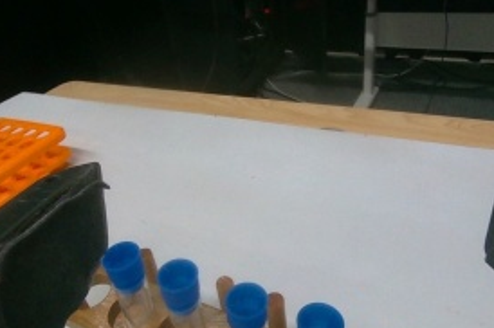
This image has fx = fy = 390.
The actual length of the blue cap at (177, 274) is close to 21 mm.
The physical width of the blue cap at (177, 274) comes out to 14 mm.
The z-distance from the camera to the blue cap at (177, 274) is 158 mm.
